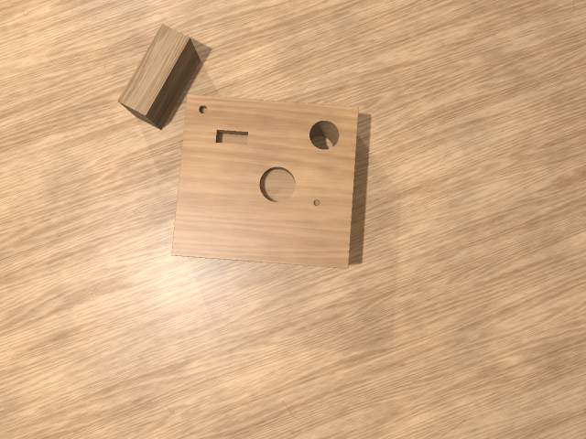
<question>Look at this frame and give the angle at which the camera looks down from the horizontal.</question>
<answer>86 deg</answer>
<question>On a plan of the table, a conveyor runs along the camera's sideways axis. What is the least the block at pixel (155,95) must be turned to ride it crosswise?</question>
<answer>24 deg</answer>
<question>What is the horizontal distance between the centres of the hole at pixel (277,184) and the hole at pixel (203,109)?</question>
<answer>97 mm</answer>
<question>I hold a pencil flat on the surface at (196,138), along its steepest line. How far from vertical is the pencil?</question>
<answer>90 deg</answer>
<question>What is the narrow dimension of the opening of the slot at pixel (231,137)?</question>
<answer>12 mm</answer>
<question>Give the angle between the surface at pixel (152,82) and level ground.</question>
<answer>0 deg</answer>
